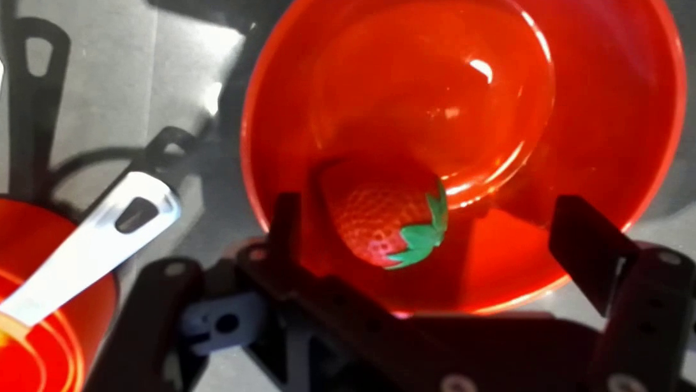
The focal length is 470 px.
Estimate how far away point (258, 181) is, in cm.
15.5
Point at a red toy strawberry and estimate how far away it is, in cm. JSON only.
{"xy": [381, 214], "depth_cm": 16.8}
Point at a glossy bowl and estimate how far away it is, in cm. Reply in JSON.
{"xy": [610, 99], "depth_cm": 17.1}
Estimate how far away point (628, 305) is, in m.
0.090
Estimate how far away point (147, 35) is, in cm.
17.8
